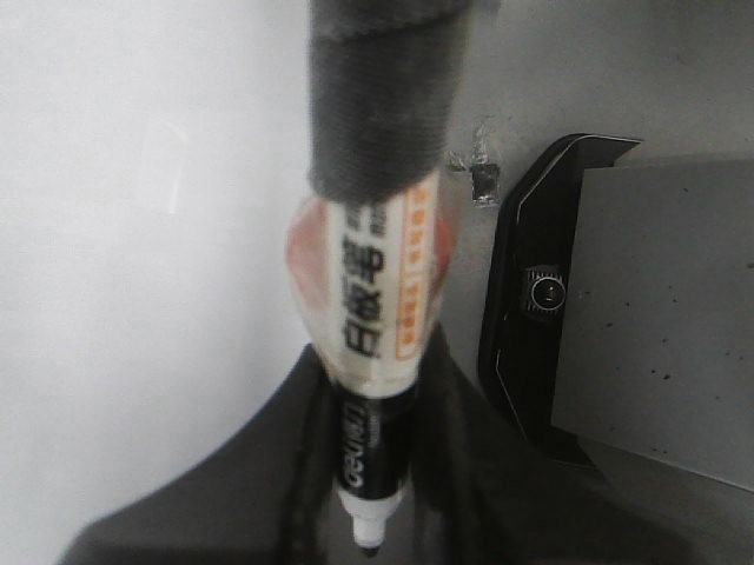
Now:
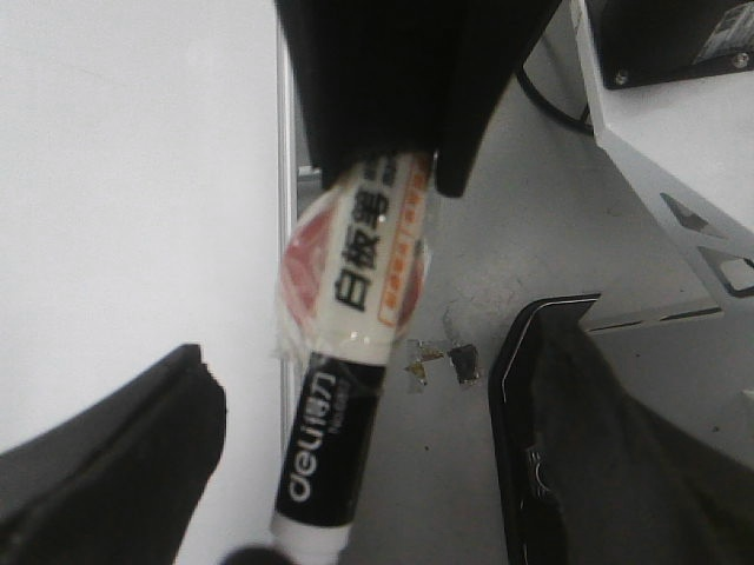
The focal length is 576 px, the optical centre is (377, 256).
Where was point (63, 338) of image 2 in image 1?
out of view
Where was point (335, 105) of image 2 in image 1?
moved
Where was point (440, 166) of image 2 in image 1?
moved
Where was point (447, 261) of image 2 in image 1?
[493, 73]
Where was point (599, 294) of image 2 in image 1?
[641, 139]
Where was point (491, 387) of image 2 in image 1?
[504, 210]
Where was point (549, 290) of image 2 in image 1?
[590, 127]
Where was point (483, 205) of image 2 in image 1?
[549, 18]
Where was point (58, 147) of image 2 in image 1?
out of view
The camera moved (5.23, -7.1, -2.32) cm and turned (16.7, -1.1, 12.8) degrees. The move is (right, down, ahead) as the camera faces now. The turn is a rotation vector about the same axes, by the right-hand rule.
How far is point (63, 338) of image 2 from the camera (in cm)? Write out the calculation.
In image 1: out of view, so can't triangulate
Estimated depth ~ 30.0 cm
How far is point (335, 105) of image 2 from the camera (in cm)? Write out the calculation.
In image 1: it moved, so can't triangulate
Estimated depth ~ 9.8 cm
